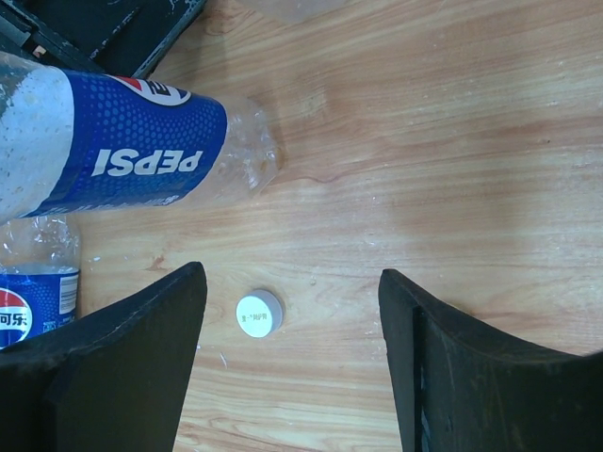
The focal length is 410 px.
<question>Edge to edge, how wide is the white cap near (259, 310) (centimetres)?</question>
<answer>Approximately 3.2 centimetres.</answer>
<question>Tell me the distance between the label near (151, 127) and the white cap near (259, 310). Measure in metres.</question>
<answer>Approximately 0.145 metres.</answer>
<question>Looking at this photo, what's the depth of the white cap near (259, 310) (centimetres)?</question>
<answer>Approximately 26.2 centimetres.</answer>
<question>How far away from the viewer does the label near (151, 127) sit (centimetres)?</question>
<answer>Approximately 15.5 centimetres.</answer>
